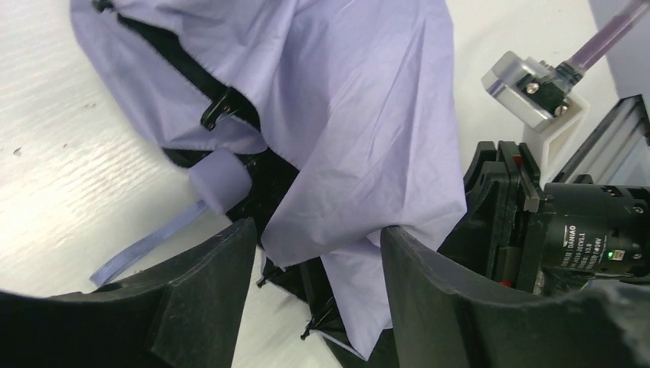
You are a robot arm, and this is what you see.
**Question:** Give me the side offset to the fabric at (339, 64), measured from the fingertips. Answer in cm.
**Answer:** That's 0.8 cm right.

**Question:** How much further along its pointing direction must the tool tip go to reach the level of the fabric at (339, 64) (cm)?
**Answer:** Approximately 3.7 cm.

